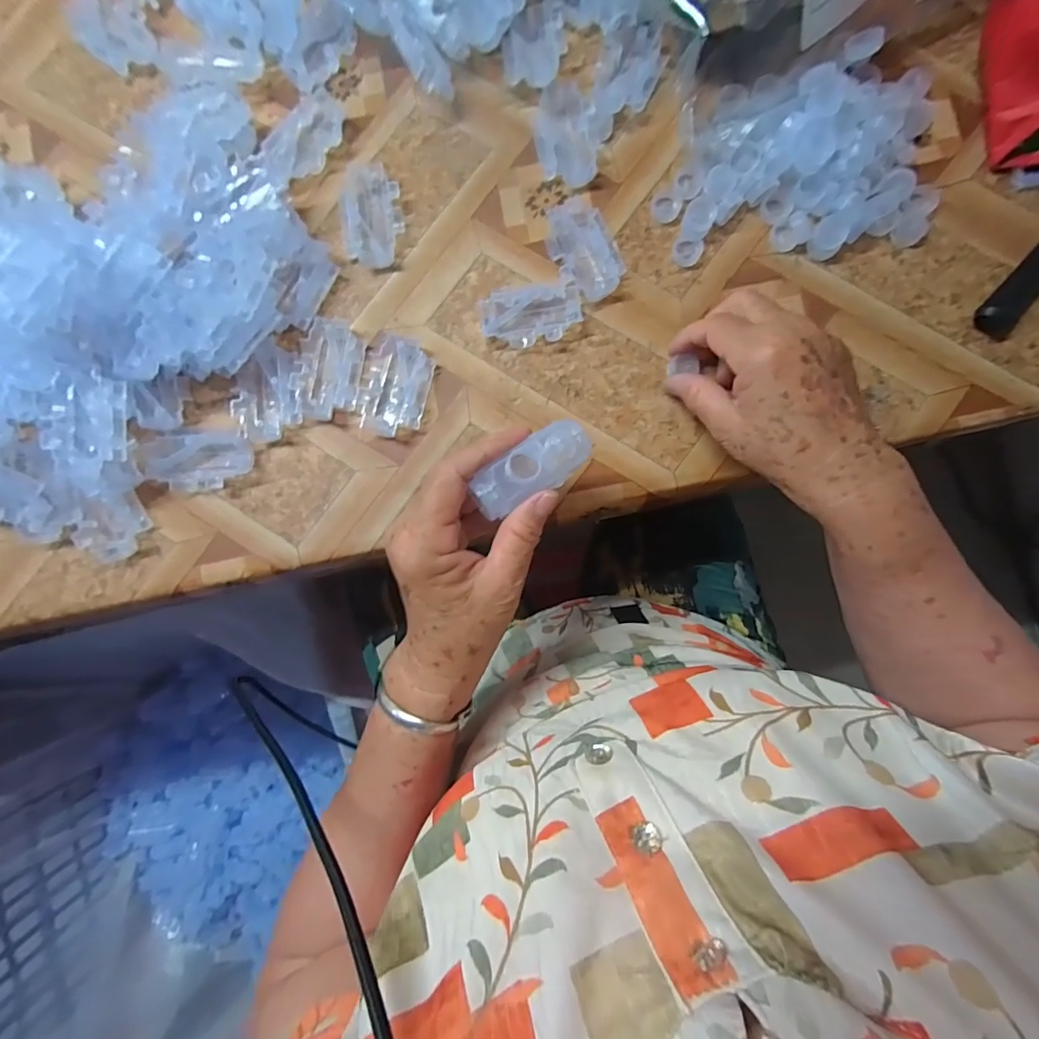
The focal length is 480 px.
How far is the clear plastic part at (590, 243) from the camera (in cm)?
33.8
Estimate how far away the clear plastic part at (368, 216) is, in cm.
34.3
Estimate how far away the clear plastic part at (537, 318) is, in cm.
33.5
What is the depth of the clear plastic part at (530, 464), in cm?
25.6
